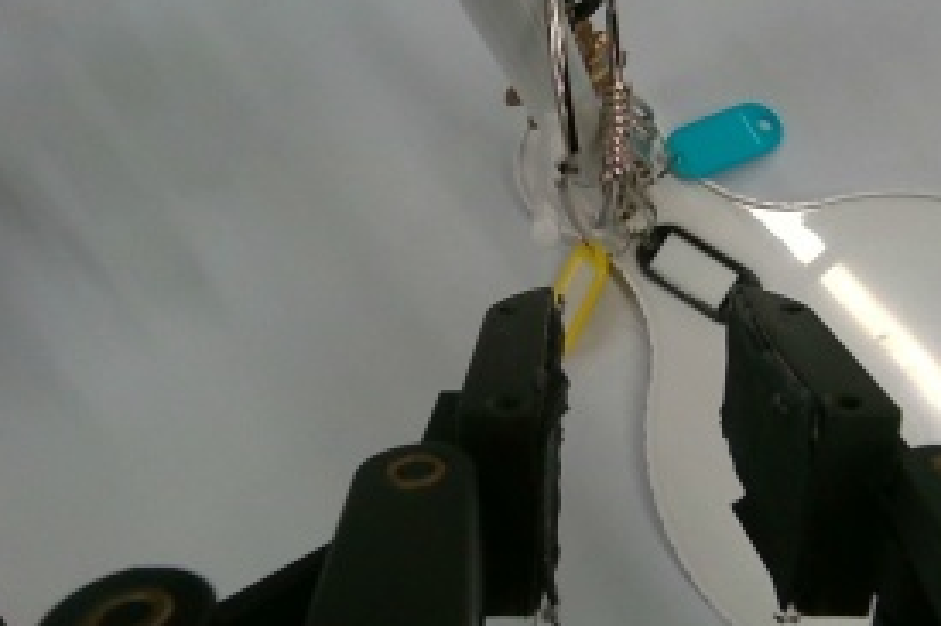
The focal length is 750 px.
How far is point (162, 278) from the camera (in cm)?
31.8
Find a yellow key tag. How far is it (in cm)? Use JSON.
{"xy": [590, 254], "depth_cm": 28.2}
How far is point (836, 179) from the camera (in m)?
0.273
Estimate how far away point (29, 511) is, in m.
0.318
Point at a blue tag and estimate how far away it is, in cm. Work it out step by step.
Position in the image: (733, 135)
Edge pixels: (672, 160), (778, 120)
Size in the image = sqrt((778 - 672)^2 + (160 - 120)^2) = 113 px
True size: about 4.1 cm
Distance = focal length * true size / size in the image = 750 * 4.1 / 113 = 27.2 cm
